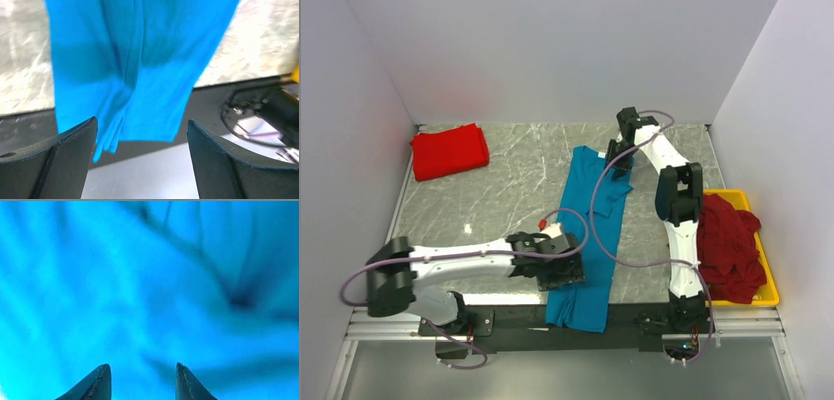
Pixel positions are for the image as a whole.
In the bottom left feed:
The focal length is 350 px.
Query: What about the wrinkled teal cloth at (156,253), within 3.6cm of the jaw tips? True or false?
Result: False
